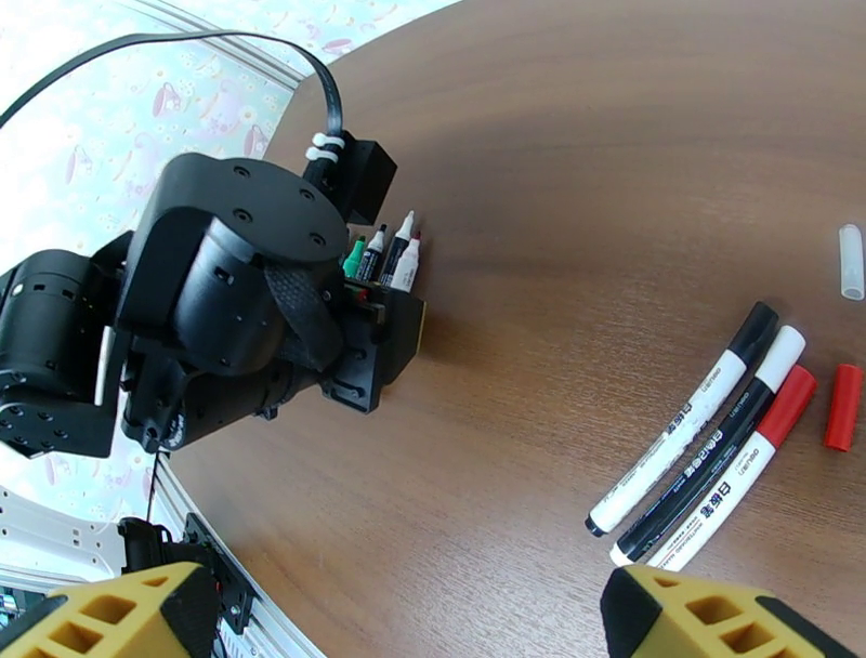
Nudging the black cap near (750, 343) so it sits further from the image's vertical centre line means moving it which way, right or left?
right
Which vertical edge of the frame is not the closest one to the black cap near (750, 343), left or right?
left
Suppose the right side of the image were blacked out. Would the red cap near (795, 394) be hidden?
yes
